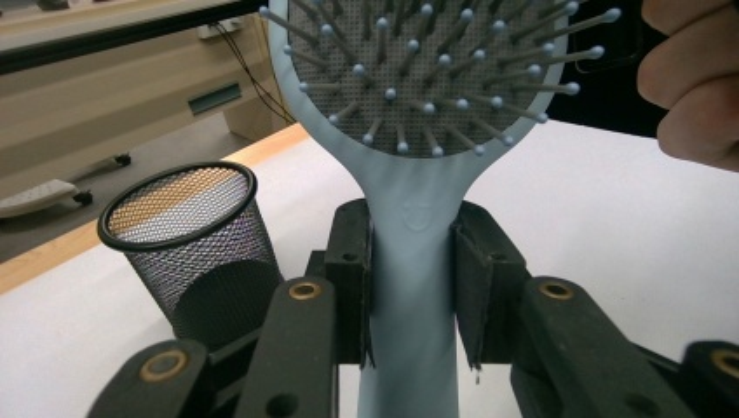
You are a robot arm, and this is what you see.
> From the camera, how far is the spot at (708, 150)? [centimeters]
10.4 centimeters
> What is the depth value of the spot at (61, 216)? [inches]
61.8 inches
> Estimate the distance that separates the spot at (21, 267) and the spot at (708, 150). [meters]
0.521 meters
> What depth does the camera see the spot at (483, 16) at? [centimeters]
7.5 centimeters
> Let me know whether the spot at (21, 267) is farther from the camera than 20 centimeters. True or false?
True
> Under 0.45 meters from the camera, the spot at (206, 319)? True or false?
True
